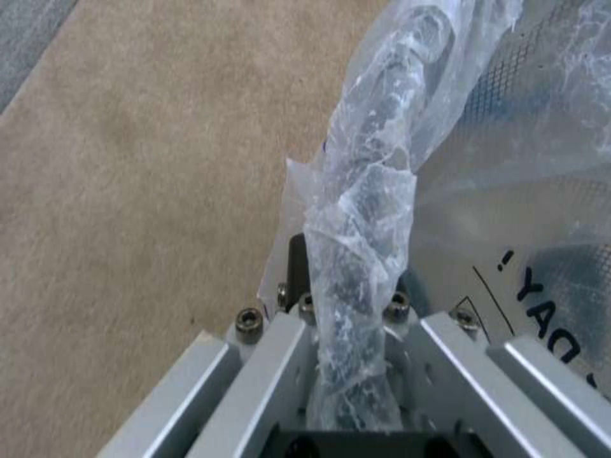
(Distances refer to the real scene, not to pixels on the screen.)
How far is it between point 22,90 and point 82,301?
28.4 centimetres

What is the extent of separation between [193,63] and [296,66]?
17.4cm

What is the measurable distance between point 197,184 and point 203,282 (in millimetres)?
112

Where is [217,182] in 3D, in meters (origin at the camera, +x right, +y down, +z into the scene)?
(-0.127, -0.054, 0.449)

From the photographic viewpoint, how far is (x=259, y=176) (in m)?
0.461

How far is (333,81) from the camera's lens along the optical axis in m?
0.546

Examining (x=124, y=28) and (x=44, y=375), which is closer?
(x=44, y=375)

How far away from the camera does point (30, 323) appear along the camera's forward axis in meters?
0.355

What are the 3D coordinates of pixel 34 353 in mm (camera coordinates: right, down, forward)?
(-305, 102, 346)

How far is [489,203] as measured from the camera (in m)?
0.202

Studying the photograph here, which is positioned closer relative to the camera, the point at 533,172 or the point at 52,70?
the point at 533,172

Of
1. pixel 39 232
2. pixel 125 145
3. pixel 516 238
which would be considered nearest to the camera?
pixel 516 238

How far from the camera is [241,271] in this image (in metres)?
0.409

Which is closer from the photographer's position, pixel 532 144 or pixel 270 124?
pixel 532 144

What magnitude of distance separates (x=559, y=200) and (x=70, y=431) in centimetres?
45.5

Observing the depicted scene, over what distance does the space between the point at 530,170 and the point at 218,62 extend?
1.590 feet

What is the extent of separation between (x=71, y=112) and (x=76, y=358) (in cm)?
27.8

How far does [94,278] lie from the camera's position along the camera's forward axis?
38.1 centimetres

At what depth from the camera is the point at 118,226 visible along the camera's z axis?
40.7 centimetres

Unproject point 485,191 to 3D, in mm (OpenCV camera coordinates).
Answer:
(115, -20, 199)

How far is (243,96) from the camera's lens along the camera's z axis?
50.9cm

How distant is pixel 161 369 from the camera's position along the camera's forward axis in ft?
1.171

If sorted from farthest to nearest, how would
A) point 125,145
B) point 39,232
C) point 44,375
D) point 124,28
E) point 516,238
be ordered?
point 124,28
point 125,145
point 39,232
point 44,375
point 516,238
